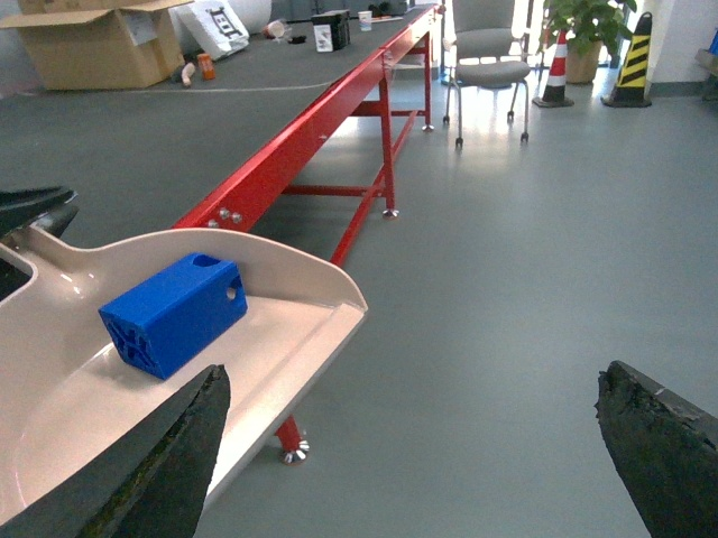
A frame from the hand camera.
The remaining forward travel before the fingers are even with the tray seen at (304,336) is 0.175 m.
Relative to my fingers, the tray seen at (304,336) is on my left.
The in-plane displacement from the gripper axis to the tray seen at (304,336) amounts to 0.055 m to the left and 0.124 m down.
